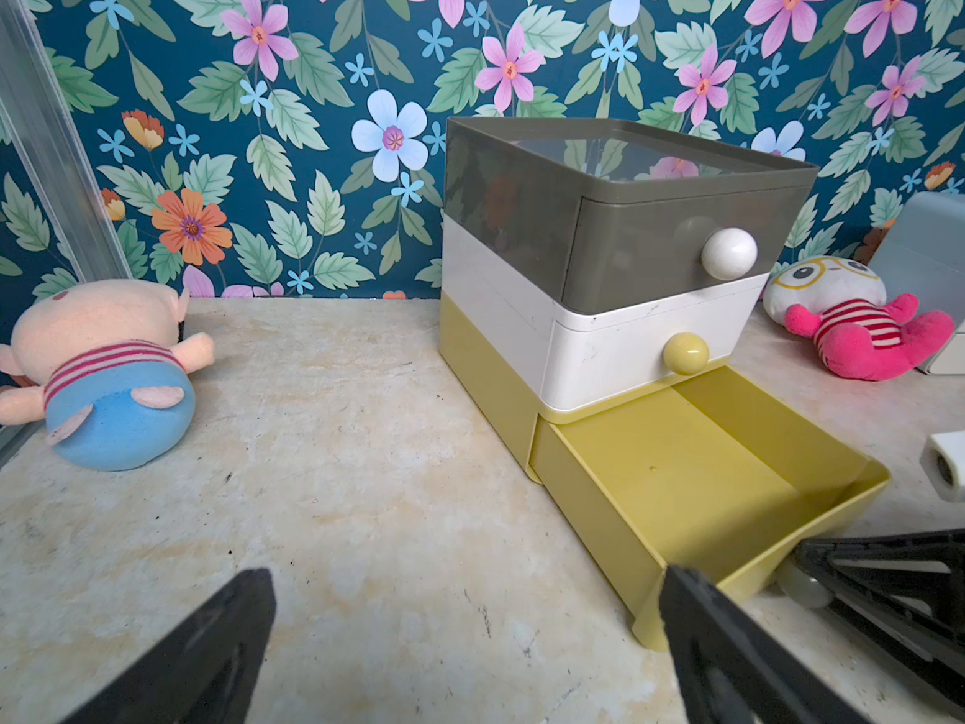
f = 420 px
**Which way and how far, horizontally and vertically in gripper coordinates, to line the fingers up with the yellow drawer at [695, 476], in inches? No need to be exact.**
Move the gripper 7 inches right and 6 inches down.

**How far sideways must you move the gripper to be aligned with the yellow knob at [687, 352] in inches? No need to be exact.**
6 inches right.

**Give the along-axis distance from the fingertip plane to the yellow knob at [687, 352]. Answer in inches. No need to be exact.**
8 inches.

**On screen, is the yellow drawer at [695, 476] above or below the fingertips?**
In the image, the yellow drawer at [695, 476] is above the fingertips.

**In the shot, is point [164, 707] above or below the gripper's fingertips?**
In the shot, point [164, 707] is below the gripper's fingertips.

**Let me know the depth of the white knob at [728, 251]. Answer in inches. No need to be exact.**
10 inches.

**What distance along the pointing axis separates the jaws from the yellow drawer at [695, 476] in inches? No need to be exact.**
8 inches.

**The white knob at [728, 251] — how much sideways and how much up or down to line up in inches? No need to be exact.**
6 inches right / 1 inch up.

